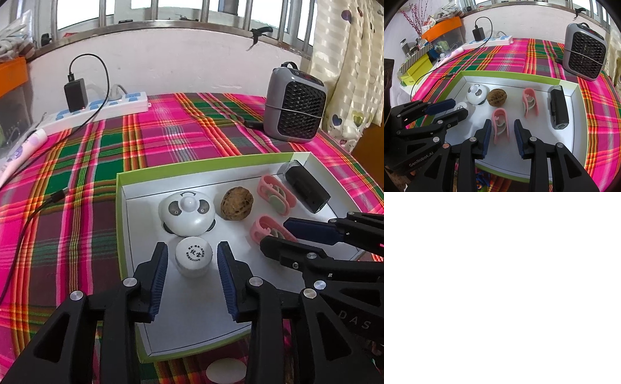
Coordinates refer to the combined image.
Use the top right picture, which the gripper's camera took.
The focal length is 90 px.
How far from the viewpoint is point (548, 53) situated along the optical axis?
0.250 m

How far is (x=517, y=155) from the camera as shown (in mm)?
102

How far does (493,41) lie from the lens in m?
0.325

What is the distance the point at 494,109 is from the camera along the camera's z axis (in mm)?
151

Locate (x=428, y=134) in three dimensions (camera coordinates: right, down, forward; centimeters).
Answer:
(-7.9, 3.8, 6.8)

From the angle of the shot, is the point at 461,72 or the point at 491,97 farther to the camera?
the point at 461,72

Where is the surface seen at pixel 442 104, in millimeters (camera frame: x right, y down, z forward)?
(-96, 9, 126)

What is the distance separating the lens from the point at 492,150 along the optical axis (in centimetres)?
11.2

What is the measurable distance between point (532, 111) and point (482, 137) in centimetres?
8.8

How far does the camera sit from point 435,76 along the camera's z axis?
0.279m

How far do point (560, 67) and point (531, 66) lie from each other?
83 mm

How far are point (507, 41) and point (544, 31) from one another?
0.236 m

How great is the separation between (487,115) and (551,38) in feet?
1.634

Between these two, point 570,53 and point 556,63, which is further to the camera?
point 556,63

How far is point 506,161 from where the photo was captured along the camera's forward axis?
0.100 metres

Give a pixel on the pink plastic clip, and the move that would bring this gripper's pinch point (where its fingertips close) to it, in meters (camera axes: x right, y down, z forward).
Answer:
(501, 122), offset (-0.002, -0.003, -0.005)

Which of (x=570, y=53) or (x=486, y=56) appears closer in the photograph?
(x=570, y=53)

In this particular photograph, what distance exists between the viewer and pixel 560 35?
31.6cm
